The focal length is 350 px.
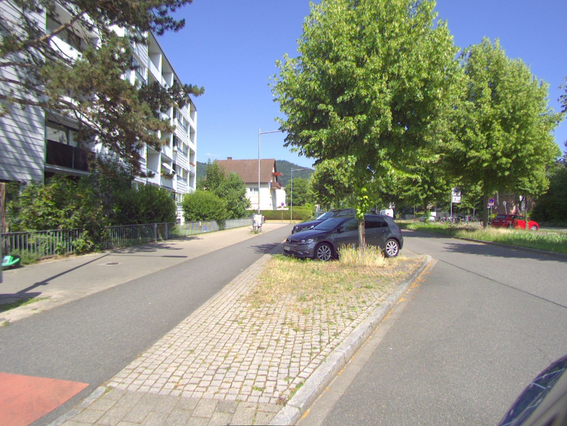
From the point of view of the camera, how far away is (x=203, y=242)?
51.1 feet

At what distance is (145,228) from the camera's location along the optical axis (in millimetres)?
16206

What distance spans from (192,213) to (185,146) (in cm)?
1717

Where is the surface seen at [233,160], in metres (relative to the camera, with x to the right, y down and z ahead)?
(-10.24, -10.19, 70.20)

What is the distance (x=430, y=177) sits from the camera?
29210 mm

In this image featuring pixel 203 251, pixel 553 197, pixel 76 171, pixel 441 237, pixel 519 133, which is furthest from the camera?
pixel 553 197

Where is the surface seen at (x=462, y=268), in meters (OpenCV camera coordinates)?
(4.67, 1.39, 9.60)

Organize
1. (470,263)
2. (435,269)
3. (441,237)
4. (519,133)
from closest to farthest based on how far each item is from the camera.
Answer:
(435,269) < (470,263) < (519,133) < (441,237)

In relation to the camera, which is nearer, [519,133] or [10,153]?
[10,153]

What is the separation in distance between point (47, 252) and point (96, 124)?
175 inches

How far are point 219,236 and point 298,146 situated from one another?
10.6 m

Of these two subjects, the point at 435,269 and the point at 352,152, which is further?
the point at 435,269

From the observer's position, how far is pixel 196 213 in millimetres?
24495

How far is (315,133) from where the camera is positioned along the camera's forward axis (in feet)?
29.7

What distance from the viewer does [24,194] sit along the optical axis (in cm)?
939

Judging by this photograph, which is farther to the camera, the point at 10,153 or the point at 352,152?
the point at 10,153

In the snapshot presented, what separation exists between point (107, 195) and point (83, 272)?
10653 mm

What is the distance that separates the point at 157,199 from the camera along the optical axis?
16576 millimetres

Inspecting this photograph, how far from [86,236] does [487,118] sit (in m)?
18.2

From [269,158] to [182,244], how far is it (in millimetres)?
55986

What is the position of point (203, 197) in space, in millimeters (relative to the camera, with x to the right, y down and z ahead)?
(-5812, -1073, 24993)

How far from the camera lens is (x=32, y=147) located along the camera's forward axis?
1521 cm

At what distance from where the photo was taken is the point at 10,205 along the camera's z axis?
9.50 m
